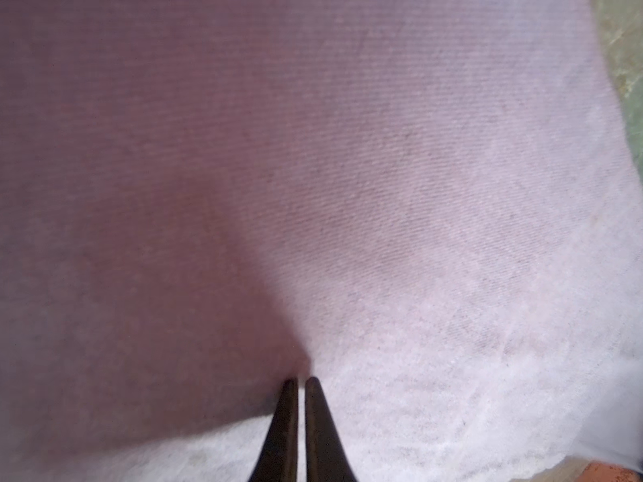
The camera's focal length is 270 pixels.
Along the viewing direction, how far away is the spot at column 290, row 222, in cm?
It's roughly 7.3 centimetres from the lens.
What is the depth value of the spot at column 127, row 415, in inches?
The spot at column 127, row 415 sits about 2.8 inches away.
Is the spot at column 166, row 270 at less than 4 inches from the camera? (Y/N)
Y
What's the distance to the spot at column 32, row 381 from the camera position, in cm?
Close to 5.8 centimetres.
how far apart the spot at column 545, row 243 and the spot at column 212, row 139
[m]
It's about 0.149 metres.
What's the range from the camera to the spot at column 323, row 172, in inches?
I'd say 2.9 inches.
